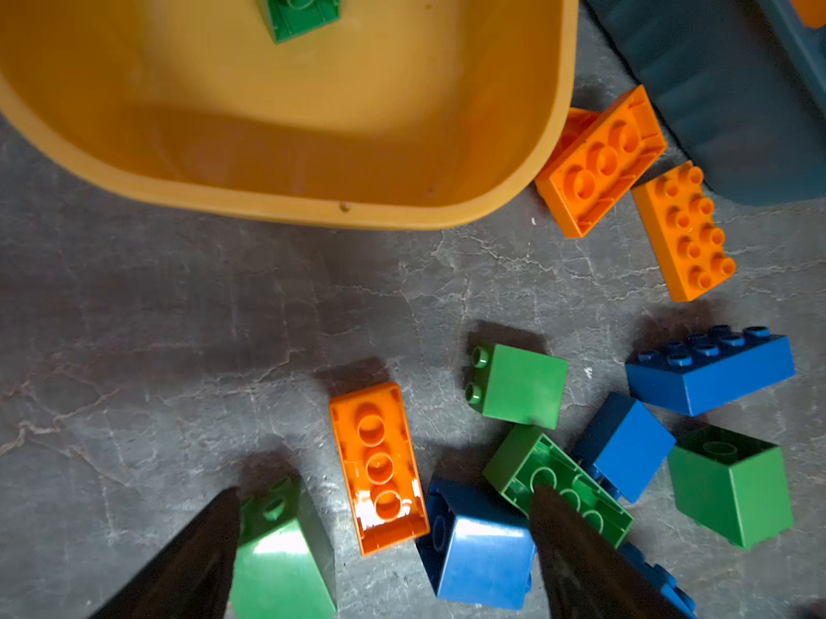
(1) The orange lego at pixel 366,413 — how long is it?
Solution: 0.066 meters.
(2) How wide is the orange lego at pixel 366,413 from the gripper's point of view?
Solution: Roughly 0.032 meters.
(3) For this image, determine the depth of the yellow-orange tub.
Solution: That's 0.162 meters.
